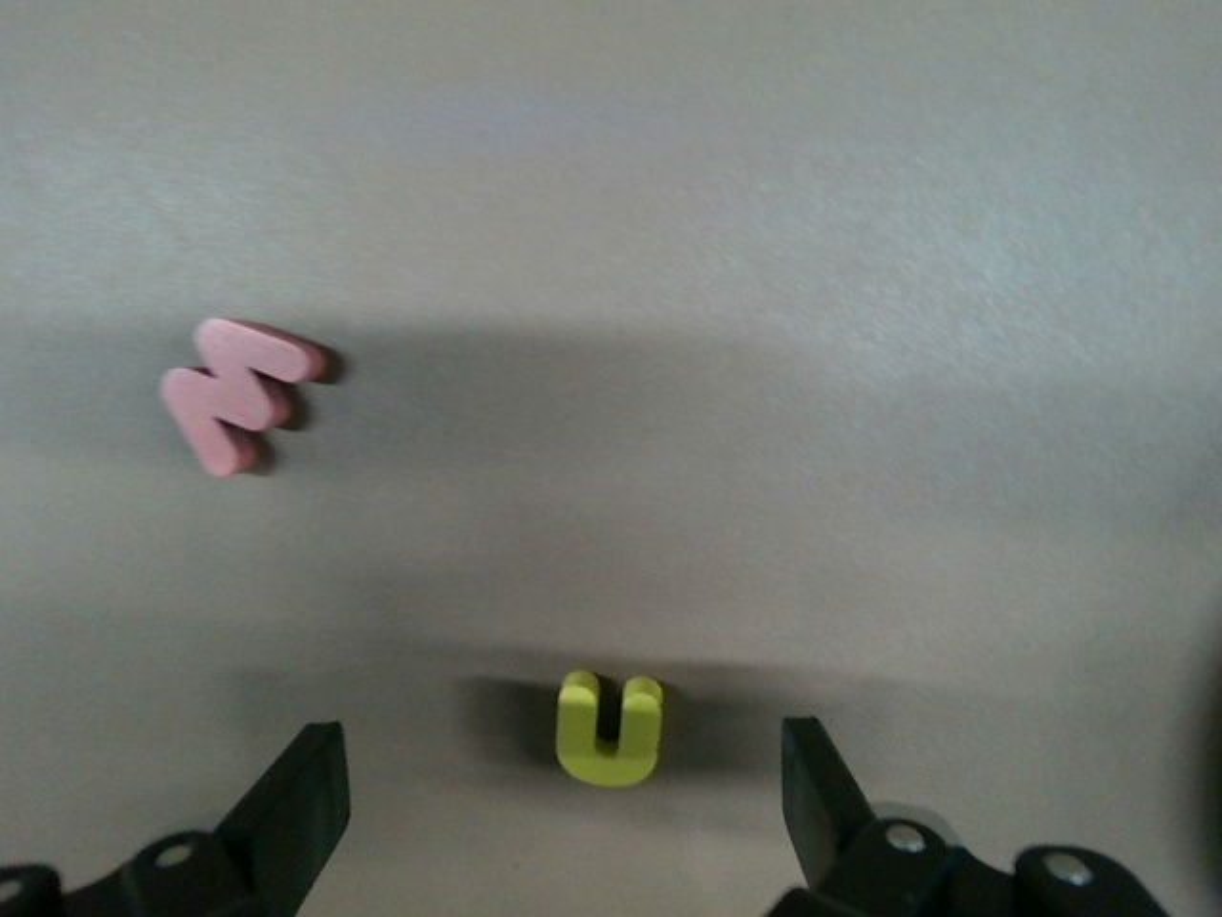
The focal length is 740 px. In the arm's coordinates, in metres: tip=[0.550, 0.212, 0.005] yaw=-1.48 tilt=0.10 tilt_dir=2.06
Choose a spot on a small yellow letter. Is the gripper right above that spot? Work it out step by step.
Small yellow letter: pixel (610, 765)
Spot straight below the gripper: (567, 726)
Error right in the image ≈ 0.009 m
Error up in the image ≈ -0.009 m
Image right, in the arm's axes = (cos(yaw), sin(yaw)) = (cos(-1.48), sin(-1.48)) = (0.091, -0.996)
Image up, in the arm's axes = (-sin(yaw), cos(yaw)) = (0.996, 0.091)
Move = error right × image right + error up × image up = 0.009 × (0.091, -0.996) + (-0.009) × (0.996, 0.091) = (-0.008, -0.010) m
Goal = tip + move = (0.550, 0.212) + (-0.008, -0.010) = (0.542, 0.202) m
Distance to move = √((-0.008)² + (-0.010)²) = 0.013 m
Lined up (within 0.02 m)? 0.013 < 0.02, so yes
